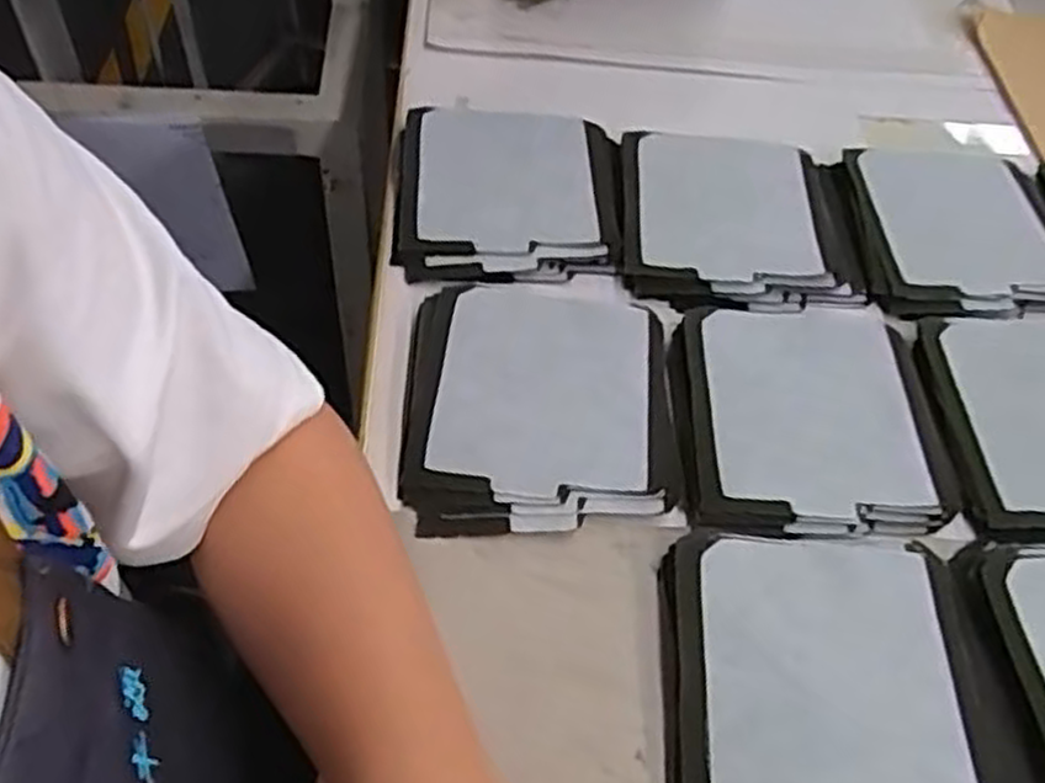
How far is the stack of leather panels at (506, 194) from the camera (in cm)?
57.4
